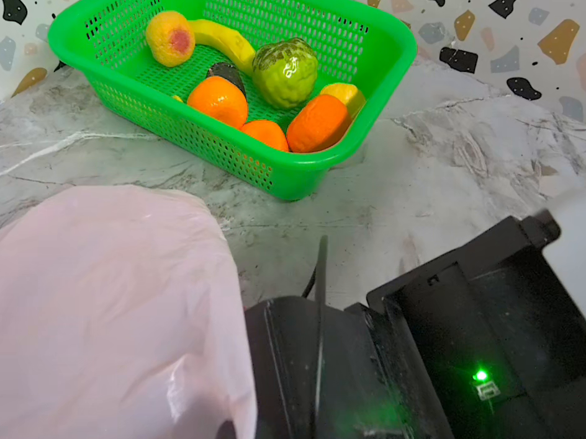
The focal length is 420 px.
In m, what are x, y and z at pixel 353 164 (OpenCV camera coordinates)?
(0.067, -0.060, 0.498)

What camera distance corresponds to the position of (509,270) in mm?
151

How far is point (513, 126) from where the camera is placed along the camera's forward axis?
0.559 meters

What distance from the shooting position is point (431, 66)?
0.623 meters

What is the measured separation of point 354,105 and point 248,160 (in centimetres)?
14.5

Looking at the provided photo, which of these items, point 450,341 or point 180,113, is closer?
point 450,341

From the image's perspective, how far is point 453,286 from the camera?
16.3 cm

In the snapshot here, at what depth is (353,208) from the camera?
0.462m

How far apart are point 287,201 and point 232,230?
0.230 feet

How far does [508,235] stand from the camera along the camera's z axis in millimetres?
152

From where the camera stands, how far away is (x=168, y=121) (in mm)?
440

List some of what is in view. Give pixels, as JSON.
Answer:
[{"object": "green mesh basket", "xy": [395, 38]}]

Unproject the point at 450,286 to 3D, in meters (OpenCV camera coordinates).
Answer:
(0.058, 0.024, 0.164)

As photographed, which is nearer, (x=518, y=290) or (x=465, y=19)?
(x=518, y=290)

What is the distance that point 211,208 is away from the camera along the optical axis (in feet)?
1.451

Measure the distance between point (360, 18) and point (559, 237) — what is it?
1.413 feet

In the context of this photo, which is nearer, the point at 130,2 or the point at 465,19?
the point at 130,2

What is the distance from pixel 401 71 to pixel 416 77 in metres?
0.174
